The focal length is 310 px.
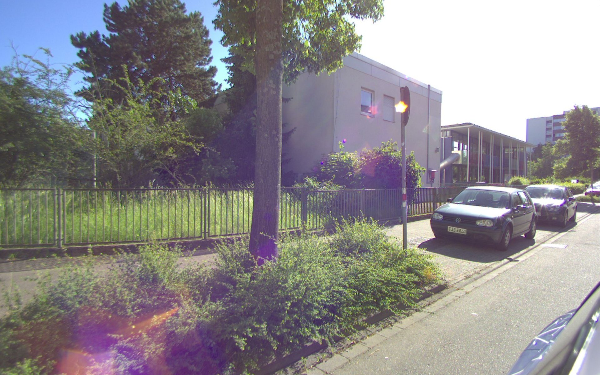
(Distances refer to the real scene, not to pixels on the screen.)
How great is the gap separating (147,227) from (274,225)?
280 centimetres

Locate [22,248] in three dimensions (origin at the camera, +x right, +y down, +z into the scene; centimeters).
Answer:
(-496, 112, 563)

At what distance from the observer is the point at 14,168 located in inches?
462

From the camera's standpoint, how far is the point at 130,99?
7.10 meters

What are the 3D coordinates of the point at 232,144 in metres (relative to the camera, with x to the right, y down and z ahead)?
(-2.90, -1.74, 14.05)

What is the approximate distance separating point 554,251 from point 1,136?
16.3 meters

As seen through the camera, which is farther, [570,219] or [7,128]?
[570,219]

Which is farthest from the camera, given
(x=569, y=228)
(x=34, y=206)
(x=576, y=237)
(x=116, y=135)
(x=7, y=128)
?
(x=7, y=128)

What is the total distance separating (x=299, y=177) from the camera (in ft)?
56.6

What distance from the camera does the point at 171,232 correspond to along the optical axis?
6705mm

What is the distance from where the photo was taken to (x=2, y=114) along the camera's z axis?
993 cm

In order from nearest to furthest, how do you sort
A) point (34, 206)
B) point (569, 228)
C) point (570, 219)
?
point (34, 206) → point (569, 228) → point (570, 219)

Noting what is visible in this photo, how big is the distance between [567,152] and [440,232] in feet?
94.3

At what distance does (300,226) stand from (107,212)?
4.49 m

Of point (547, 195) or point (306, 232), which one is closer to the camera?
point (306, 232)

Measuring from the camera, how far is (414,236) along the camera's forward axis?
8.37 meters

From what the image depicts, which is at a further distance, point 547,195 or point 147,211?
point 547,195

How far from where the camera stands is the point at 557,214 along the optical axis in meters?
11.1

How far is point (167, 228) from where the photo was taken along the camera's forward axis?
6.59 meters

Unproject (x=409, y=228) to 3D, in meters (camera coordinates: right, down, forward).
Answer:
(3.47, 1.32, 9.48)

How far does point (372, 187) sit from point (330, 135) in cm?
514

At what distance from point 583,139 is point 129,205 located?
33.7 metres

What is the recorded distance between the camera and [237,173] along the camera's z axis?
13817 millimetres
